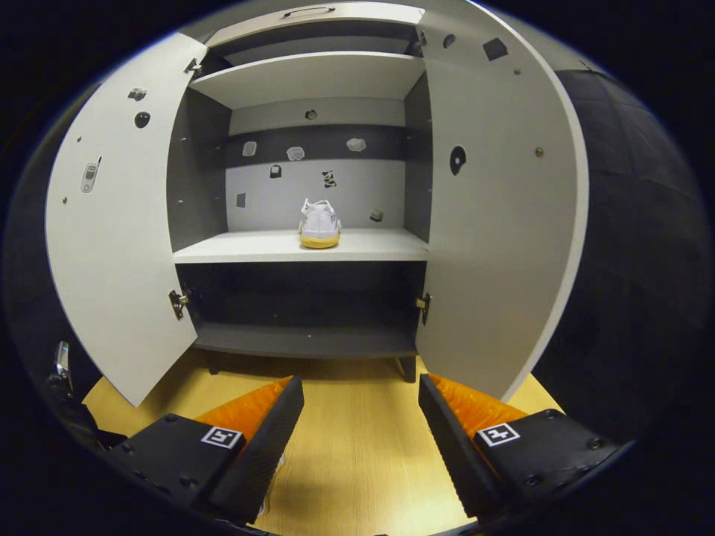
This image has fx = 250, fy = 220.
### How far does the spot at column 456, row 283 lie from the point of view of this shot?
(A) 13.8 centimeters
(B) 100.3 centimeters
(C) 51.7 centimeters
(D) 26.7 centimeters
D

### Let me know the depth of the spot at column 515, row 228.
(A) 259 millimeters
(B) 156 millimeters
B

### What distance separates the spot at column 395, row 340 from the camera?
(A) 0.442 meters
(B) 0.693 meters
A

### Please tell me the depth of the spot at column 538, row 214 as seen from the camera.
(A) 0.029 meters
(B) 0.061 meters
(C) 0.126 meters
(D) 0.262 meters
C

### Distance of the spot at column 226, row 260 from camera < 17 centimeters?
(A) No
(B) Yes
A

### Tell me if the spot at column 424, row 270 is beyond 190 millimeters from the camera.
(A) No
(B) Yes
B

